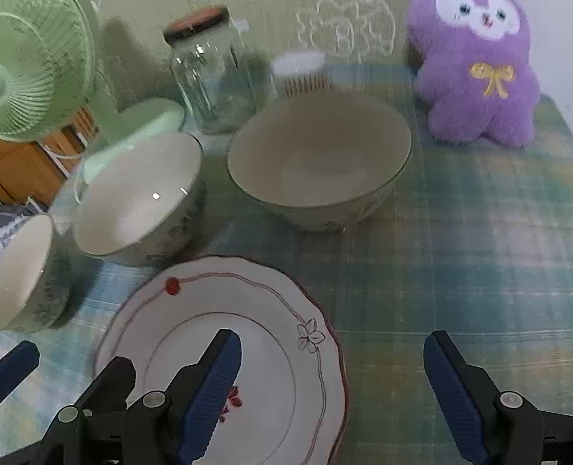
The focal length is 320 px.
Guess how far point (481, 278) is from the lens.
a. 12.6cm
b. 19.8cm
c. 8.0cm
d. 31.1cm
b.
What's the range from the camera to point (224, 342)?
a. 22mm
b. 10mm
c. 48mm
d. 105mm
d.
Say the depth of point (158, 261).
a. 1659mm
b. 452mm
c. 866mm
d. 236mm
d.
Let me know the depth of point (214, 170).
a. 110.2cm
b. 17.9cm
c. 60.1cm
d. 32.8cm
d.
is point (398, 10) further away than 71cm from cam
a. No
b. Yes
a.
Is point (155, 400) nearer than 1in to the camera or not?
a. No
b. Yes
a.
